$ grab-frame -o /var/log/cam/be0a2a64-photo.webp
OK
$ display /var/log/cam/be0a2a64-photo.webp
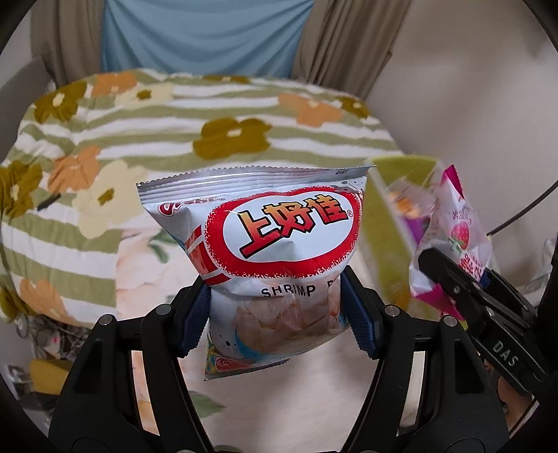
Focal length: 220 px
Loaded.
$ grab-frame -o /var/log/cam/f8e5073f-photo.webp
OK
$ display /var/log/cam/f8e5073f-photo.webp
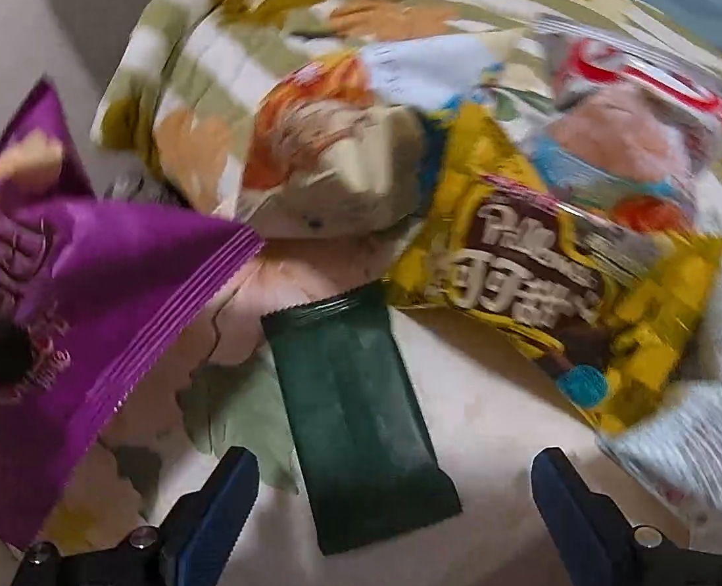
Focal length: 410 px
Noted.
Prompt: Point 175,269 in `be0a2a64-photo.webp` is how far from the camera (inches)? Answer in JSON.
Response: {"estimate_in": 10.7}

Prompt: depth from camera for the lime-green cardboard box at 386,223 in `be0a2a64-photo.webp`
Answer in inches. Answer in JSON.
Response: {"estimate_in": 11.0}

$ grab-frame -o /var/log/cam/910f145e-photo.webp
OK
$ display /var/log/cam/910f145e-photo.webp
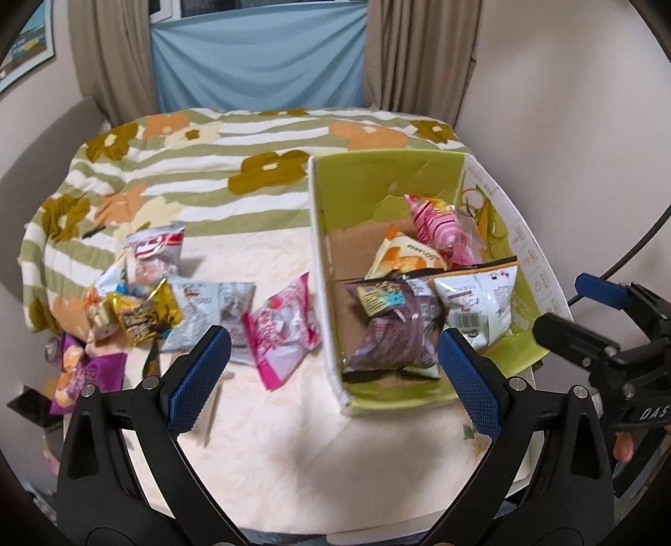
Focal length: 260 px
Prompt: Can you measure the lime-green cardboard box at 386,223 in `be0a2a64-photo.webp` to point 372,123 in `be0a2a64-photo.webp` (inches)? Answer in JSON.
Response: {"estimate_in": 37.2}

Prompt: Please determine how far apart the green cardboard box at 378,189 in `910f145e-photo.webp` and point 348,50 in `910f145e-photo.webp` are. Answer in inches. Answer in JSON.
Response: {"estimate_in": 48.9}

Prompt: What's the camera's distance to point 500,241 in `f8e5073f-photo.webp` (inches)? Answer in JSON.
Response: {"estimate_in": 4.6}

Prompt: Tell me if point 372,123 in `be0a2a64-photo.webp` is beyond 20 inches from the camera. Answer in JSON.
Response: {"estimate": true}

